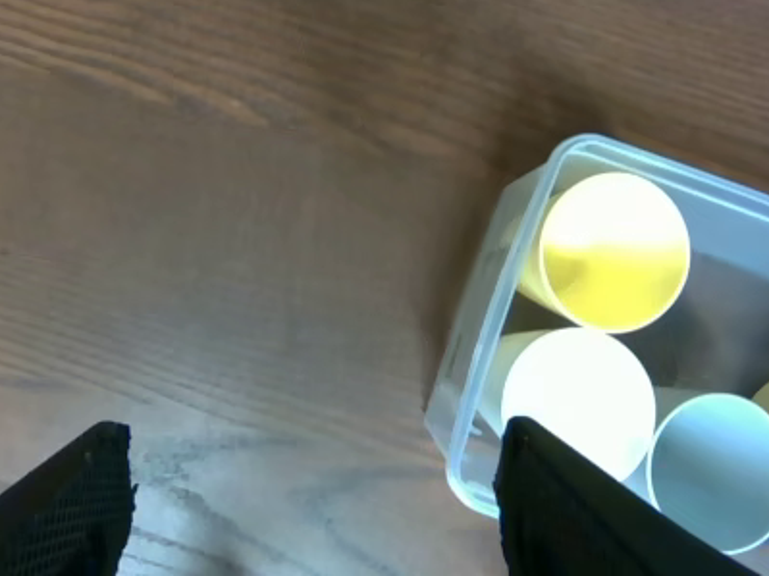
Check this for me: is the yellow cup at <608, 264> narrower than 5.2in?
Yes.

Say right or left: which way should the yellow cup at <608, 264> move to be centred horizontally in this photo?
Left.

To get the white cup at <714, 476> to the yellow cup at <608, 264>, which way does it have to go in the frame: down or up?
Up.

In which horizontal direction must the white cup at <714, 476> be translated to be centred in the frame?
Left.

